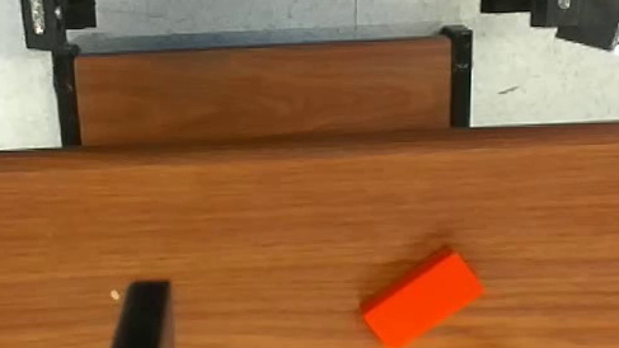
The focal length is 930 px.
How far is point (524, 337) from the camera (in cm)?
52.5
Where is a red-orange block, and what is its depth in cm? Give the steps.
Pixel: (432, 292)
Edge pixels: (374, 332), (469, 267)
Apparent size = sqrt((469 - 374)^2 + (332 - 267)^2) = 115 px
Physical size: about 6.2 cm
Depth = focal length * physical size / apparent size = 930 * 6.2 / 115 = 50.1 cm
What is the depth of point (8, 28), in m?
1.250
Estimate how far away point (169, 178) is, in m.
0.487
